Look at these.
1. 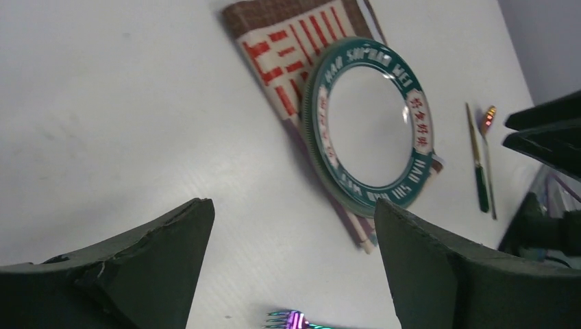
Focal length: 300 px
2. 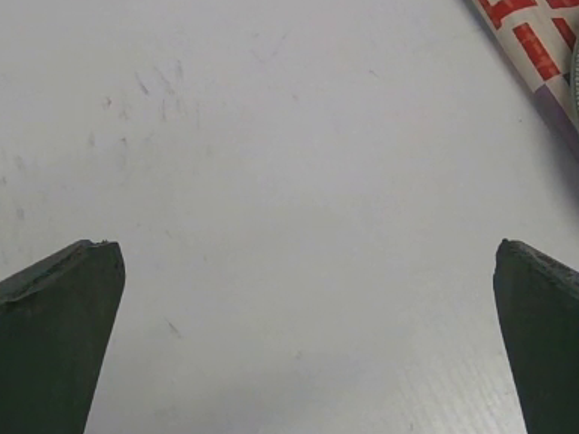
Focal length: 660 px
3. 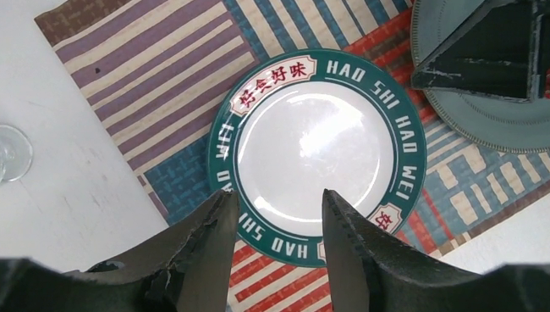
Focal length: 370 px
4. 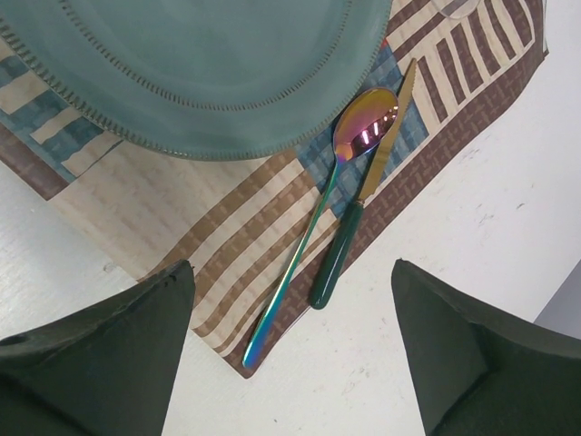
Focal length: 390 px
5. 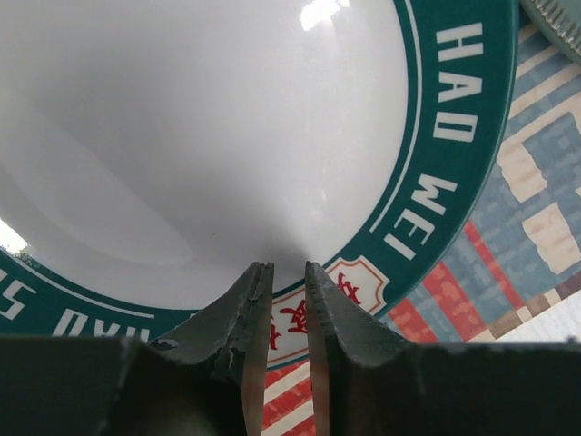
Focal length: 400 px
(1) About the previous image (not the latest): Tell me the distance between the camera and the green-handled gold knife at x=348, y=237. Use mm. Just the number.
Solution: 287
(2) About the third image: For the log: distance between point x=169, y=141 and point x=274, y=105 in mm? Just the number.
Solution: 107
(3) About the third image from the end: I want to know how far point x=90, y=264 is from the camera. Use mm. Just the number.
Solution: 371
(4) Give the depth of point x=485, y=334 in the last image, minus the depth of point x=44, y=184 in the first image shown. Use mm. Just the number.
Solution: -30
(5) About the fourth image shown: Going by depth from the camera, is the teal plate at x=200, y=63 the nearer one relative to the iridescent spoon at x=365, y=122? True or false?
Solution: True.
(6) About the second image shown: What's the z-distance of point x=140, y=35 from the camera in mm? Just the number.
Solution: 345
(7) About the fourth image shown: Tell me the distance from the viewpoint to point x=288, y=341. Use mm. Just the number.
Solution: 291
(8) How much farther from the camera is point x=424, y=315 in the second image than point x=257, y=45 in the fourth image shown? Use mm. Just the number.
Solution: 57
